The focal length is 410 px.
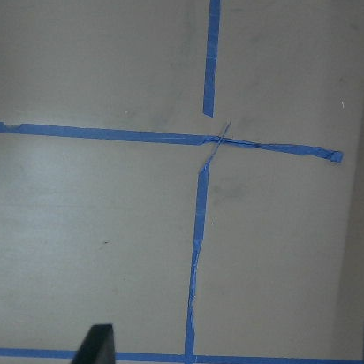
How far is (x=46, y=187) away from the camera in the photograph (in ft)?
1.328

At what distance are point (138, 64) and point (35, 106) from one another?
0.104 meters

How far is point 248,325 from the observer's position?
17.16 inches

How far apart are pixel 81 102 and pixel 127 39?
72 millimetres

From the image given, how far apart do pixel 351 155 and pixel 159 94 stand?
0.645ft

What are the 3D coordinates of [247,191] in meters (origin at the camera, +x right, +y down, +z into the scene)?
(0.065, 0.009, 0.404)

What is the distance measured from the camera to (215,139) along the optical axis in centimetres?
39.3

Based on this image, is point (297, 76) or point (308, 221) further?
point (308, 221)

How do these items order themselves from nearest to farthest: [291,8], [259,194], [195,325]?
1. [291,8]
2. [259,194]
3. [195,325]

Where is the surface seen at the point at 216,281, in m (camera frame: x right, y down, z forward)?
(0.036, 0.103, 0.425)

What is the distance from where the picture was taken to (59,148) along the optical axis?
0.396m

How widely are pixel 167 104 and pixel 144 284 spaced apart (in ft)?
0.607

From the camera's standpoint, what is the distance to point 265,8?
36.6cm

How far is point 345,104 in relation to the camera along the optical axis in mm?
384

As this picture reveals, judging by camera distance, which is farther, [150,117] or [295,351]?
[295,351]

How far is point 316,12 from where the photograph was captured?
14.42 inches

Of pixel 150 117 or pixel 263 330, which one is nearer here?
pixel 150 117

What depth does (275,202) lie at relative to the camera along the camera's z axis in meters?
0.406

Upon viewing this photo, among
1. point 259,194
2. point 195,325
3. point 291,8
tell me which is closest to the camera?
point 291,8

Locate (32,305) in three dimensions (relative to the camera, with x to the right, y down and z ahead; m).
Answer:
(-0.154, 0.128, 0.432)

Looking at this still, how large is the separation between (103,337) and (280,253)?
31.1cm

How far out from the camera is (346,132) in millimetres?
390

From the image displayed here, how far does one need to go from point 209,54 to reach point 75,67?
0.123m
